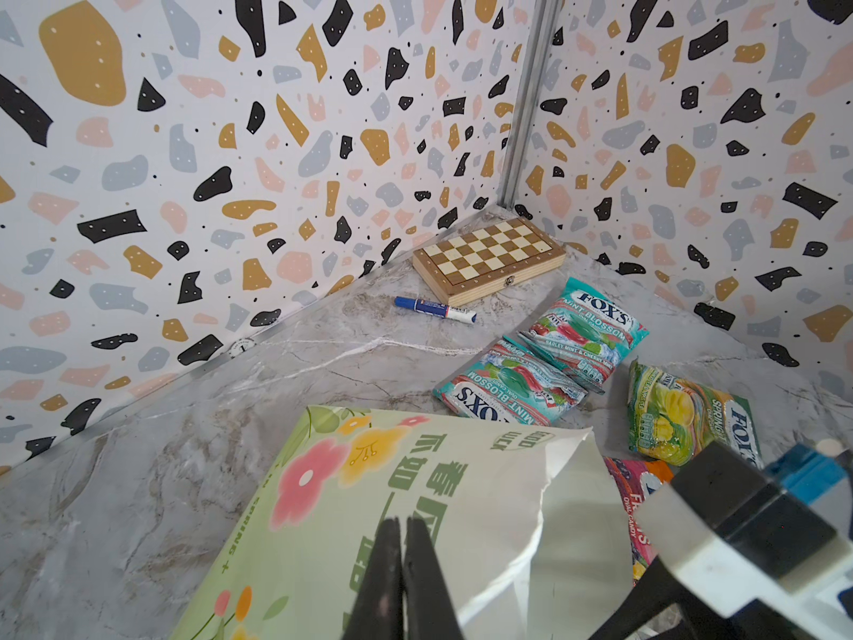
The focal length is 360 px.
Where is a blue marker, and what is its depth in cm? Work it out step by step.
Position in the image: (423, 306)
Endpoints: (394, 299), (475, 318)
Size in pixels = sqrt((475 - 394)^2 + (318 - 299)^2) = 83 px
Real size ≈ 12.9 cm
Depth = focal length * real size / size in pixels = 360 * 12.9 / 83 = 56.0 cm
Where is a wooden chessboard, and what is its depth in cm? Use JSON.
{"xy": [470, 266], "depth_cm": 59.7}
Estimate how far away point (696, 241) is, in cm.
59.2
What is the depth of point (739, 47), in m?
0.464
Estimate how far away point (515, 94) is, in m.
0.657
